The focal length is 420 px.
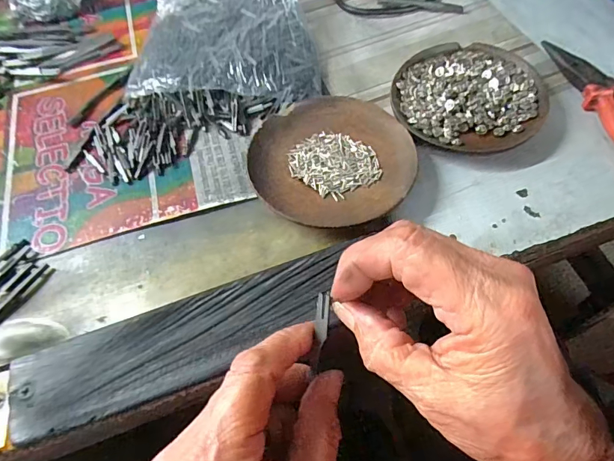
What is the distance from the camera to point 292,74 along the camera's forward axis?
13.75 inches

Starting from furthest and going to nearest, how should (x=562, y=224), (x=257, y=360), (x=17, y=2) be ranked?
(x=17, y=2)
(x=562, y=224)
(x=257, y=360)

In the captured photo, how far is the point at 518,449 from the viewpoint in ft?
0.472

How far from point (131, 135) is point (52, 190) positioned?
2.75 inches

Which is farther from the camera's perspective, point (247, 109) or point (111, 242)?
point (247, 109)

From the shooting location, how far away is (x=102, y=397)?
23.6 centimetres

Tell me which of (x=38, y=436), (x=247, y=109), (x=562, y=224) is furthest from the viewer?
(x=247, y=109)

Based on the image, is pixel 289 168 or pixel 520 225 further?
pixel 289 168

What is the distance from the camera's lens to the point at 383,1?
40.8cm

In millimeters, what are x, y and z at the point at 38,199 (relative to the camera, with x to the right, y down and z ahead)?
(-194, -22, 328)

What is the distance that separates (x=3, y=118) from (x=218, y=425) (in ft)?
1.166

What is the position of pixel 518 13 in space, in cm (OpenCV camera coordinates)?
(19.8, -20.2, 38.8)

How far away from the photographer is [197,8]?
0.394 metres

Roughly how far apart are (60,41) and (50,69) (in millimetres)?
38

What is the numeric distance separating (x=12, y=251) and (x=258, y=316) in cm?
17.9

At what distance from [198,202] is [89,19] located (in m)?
0.264

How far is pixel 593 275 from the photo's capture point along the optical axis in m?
0.690

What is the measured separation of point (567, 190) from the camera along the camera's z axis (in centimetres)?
28.2

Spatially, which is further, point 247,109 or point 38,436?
point 247,109

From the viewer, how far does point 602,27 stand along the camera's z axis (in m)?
0.367

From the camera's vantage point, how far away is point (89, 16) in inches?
17.32

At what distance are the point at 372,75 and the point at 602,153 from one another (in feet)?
0.618

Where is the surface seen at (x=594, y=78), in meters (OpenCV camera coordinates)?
(0.223, -0.118, 0.317)
